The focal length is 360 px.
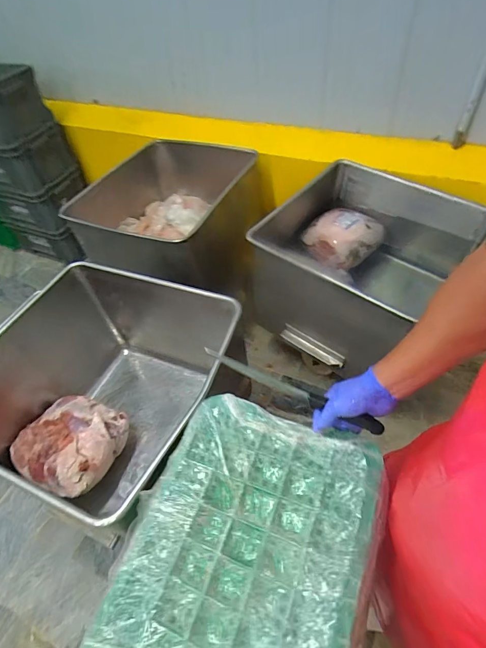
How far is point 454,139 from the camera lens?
4.367 feet

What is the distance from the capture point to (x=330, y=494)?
0.589m

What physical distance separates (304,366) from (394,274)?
21.38 inches

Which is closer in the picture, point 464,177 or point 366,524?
point 366,524

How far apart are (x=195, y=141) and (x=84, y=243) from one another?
705 mm

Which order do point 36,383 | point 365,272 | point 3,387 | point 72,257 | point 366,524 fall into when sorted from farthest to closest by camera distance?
point 72,257 → point 365,272 → point 36,383 → point 3,387 → point 366,524

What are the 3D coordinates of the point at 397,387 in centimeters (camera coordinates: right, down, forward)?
(23.4, 9.6, 54.7)

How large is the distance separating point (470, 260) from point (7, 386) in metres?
1.288

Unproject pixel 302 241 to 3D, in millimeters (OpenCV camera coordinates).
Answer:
(229, -319, 1404)

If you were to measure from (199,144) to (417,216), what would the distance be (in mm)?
1032

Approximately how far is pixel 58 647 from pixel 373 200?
1.887 metres

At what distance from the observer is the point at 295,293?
4.096 feet

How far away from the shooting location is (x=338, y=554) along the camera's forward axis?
1.751 feet

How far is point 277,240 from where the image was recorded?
1.348 meters

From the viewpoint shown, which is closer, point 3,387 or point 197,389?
point 3,387

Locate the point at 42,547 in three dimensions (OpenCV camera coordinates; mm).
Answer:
(-720, 803, 1269)

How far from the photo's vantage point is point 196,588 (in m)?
0.548

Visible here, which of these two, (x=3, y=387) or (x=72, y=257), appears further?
(x=72, y=257)

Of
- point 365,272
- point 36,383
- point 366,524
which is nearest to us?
point 366,524

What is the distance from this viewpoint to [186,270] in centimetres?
158.0

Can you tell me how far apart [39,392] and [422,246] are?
154.4 centimetres

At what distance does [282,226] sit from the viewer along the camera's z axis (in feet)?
4.404

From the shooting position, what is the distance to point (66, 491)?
1.070 m
